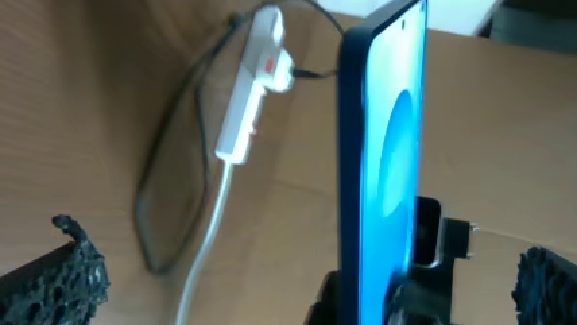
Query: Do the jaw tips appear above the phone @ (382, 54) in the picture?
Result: no
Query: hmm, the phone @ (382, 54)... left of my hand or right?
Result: right
